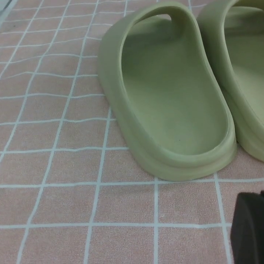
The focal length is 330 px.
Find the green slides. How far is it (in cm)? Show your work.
Pixel: (171, 95)
Edges: (114, 114), (214, 77)
Size in the image = sqrt((214 - 114)**2 + (114 - 77)**2) = 107 px
True size ~ 9.6 cm
Distance from the camera = focal length * true size / size in the image = 330 * 9.6 / 107 = 29.6 cm
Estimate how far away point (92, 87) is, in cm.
37.2
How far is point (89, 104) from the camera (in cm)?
35.1
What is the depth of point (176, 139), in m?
0.274
